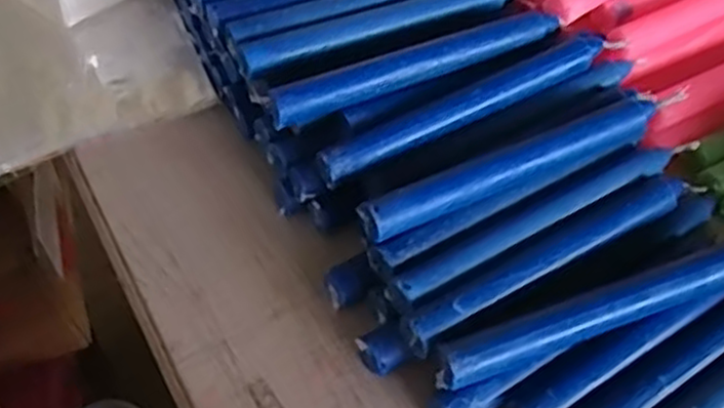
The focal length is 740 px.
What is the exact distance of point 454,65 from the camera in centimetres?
46.5

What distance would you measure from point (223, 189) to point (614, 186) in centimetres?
24.2

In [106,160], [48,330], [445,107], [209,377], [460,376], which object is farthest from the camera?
[48,330]

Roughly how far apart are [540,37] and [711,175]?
5.59 inches

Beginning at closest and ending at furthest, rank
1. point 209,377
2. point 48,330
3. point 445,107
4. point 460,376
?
point 460,376 < point 209,377 < point 445,107 < point 48,330

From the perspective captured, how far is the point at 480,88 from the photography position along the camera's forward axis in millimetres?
454

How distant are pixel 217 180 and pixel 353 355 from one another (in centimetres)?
15.5

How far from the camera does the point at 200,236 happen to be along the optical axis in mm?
454

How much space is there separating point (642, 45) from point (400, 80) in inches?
7.16

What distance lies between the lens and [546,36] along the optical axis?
0.488m

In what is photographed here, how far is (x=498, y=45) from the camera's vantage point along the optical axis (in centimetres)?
47.5

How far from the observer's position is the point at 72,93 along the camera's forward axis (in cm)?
52.8

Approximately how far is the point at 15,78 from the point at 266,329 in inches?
10.92

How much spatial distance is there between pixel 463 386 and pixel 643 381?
0.312ft

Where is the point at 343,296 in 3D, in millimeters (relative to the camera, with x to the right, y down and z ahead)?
(-10, 51, 412)

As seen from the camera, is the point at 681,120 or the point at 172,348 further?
the point at 681,120

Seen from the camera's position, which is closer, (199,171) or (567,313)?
(567,313)

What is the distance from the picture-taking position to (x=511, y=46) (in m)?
0.479

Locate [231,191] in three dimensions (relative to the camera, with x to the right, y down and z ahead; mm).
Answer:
(-84, -8, 478)

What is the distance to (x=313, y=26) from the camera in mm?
475

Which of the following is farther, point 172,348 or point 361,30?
point 361,30

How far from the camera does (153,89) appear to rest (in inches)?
20.92

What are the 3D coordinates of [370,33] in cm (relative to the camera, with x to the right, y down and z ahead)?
(0.6, -11.0, 47.9)
